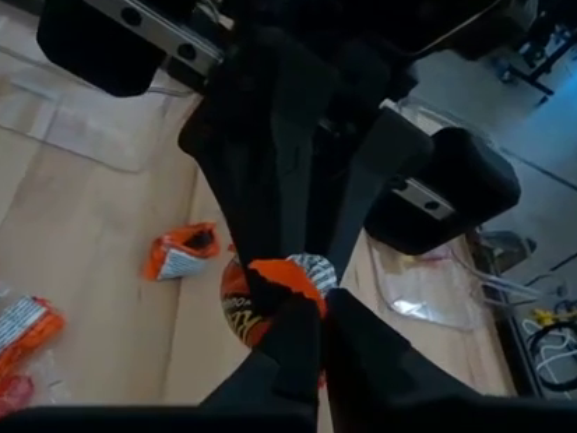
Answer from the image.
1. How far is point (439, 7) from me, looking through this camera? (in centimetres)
Roughly 15.7 cm.
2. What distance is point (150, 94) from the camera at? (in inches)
Roughly 18.9 in.
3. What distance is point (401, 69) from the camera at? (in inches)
Somewhere near 7.0 in.
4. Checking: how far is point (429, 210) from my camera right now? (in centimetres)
Roughly 20.3 cm from the viewpoint.
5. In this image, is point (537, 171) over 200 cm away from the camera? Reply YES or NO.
YES
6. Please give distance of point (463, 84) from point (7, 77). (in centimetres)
360.6 cm or so.
